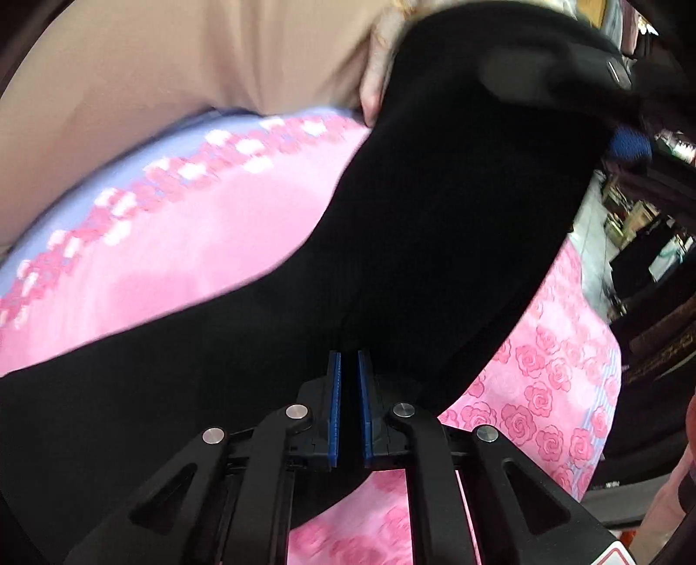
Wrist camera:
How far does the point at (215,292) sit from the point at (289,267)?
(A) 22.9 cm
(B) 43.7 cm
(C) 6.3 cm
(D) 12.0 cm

C

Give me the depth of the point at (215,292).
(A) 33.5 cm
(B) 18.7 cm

B

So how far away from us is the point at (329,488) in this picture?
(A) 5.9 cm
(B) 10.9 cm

B

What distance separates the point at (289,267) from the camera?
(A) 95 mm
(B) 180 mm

B

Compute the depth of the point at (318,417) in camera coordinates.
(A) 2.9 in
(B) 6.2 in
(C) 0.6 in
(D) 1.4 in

A

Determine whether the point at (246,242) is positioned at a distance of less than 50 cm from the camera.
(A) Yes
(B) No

A

